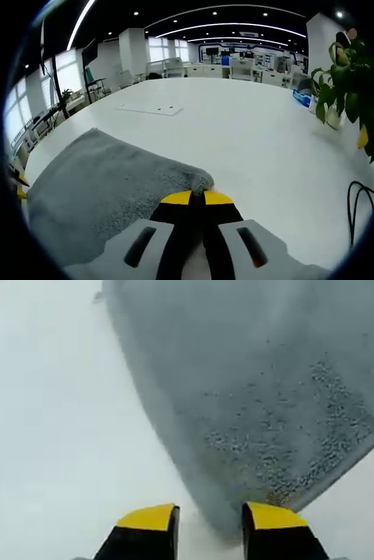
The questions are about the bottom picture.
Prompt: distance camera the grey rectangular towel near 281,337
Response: It's 6.9 in away.

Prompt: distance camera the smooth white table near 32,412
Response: It's 8.5 in away.

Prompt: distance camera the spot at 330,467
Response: It's 5.0 in away.

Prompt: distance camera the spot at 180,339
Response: It's 7.8 in away.

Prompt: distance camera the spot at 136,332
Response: It's 8.5 in away.

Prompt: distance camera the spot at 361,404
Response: It's 5.3 in away.

